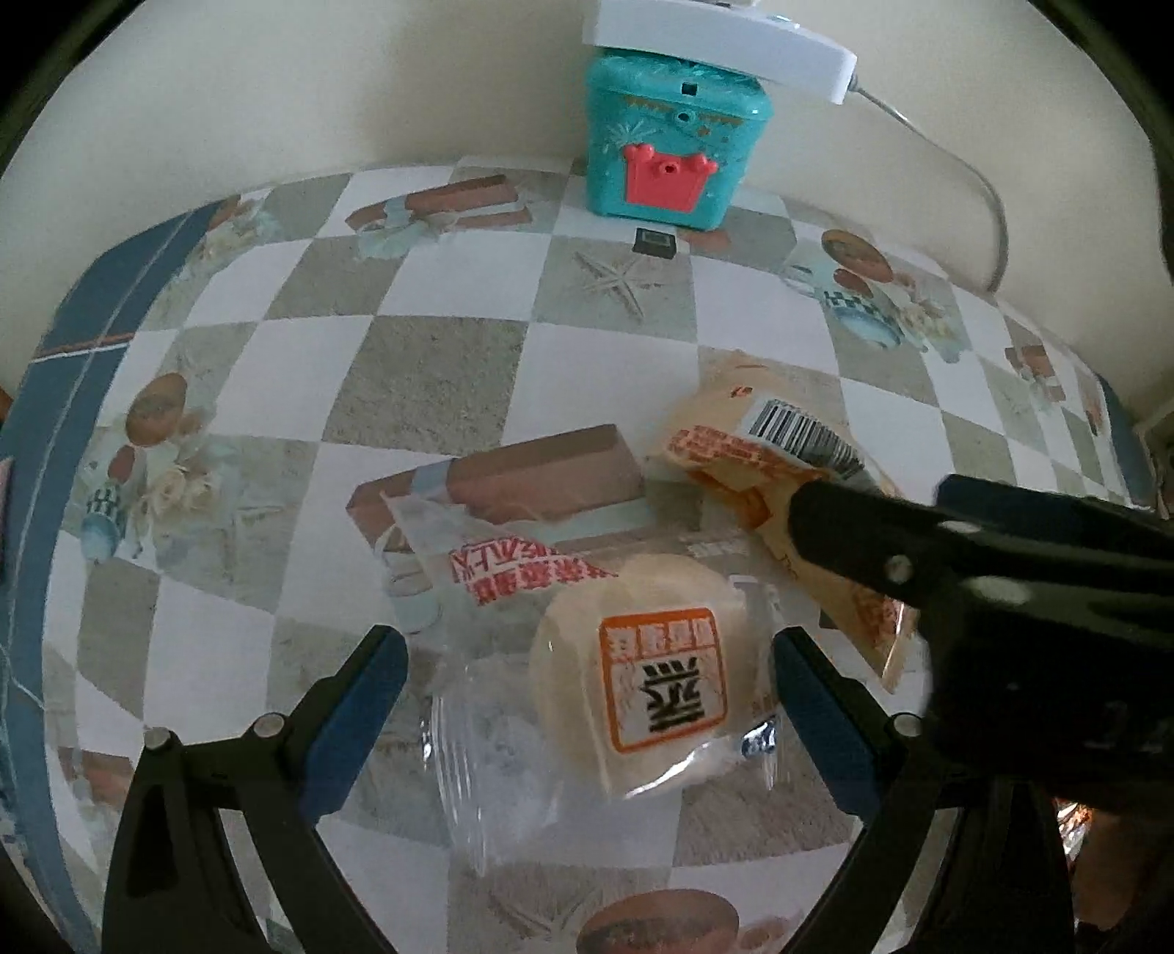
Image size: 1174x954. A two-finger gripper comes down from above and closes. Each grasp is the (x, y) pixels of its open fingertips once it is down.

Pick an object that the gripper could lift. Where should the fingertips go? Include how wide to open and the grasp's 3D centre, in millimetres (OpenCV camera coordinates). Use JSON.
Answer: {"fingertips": [[638, 517], [640, 812]], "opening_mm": 76, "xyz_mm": [13, 39, 103]}

